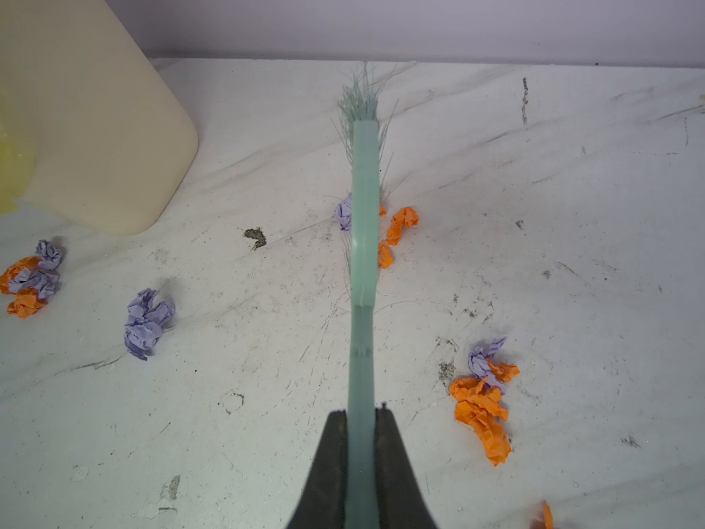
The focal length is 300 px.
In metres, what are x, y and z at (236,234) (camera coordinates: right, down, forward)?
(-0.142, -0.035, 0.366)

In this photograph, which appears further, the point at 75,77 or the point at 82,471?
the point at 82,471

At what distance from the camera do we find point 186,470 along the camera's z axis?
0.965ft

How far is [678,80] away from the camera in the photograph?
0.347 meters

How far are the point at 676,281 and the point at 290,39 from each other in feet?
1.827

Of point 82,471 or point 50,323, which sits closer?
point 82,471

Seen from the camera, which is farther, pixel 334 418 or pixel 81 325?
pixel 81 325

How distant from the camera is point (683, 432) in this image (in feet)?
0.819

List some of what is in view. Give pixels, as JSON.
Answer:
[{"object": "brush", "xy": [363, 206]}]

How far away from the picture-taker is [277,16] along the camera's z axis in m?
0.422

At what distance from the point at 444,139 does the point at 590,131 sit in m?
0.169

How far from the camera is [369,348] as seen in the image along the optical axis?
9.5 cm

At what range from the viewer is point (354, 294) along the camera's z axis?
9.9cm

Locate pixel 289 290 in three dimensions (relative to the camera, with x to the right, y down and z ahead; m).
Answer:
(-0.070, 0.027, 0.334)

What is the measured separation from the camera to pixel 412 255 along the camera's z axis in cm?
32.7

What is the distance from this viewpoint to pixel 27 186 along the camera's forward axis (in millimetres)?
264

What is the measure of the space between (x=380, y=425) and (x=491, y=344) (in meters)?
0.244
